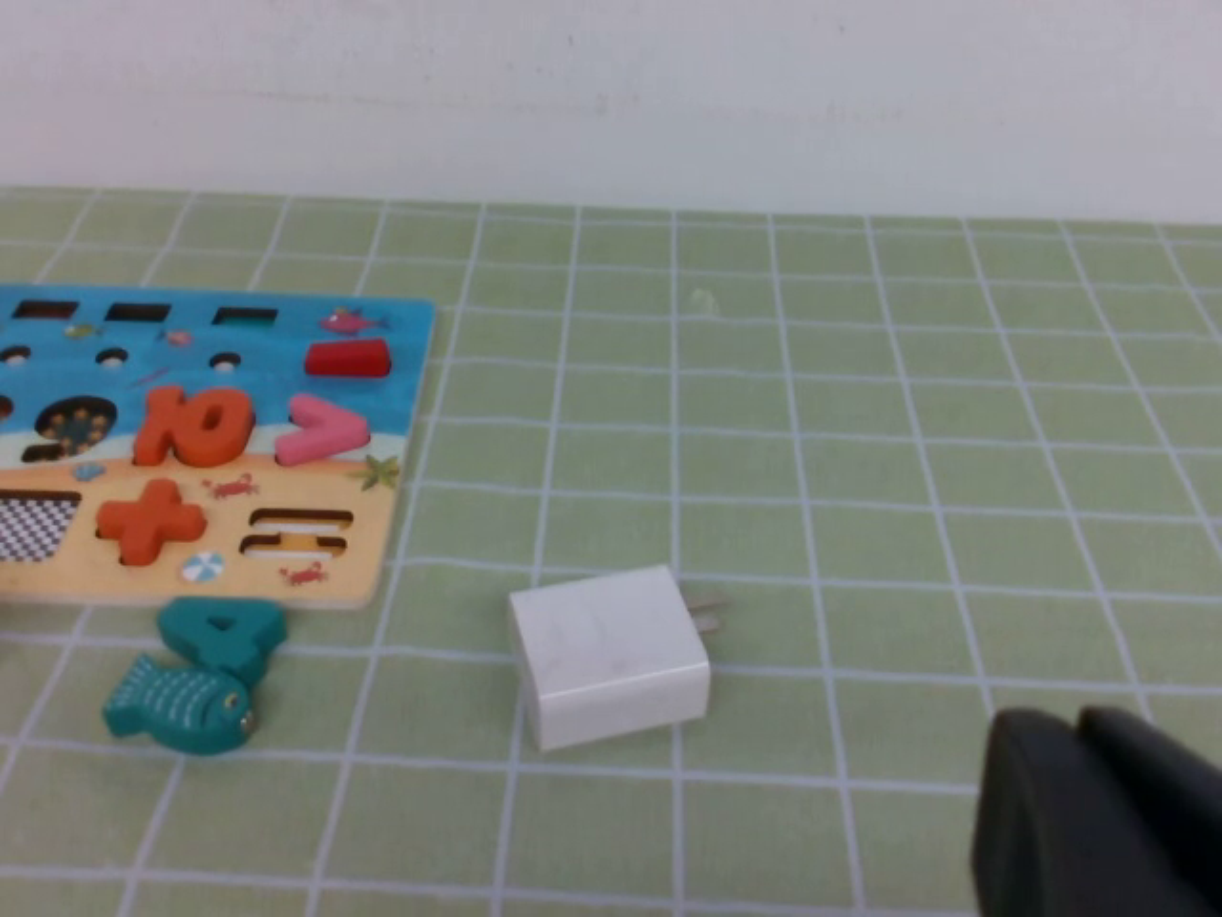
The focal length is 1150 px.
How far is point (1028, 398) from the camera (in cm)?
47.1
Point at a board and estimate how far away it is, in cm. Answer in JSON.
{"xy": [201, 444], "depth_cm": 41.7}
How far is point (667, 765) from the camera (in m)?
0.34
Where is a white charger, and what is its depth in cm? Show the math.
Pixel: (613, 660)
Edges: (519, 673), (699, 637)
Apparent span = sqrt((699 - 519)^2 + (673 - 637)^2) = 184 px
True span ≈ 5.6 cm
Distance = focal length * true span / apparent span = 1150 * 5.6 / 184 = 35.0 cm
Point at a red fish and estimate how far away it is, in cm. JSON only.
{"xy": [346, 319], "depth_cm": 48.8}
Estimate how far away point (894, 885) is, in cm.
32.1
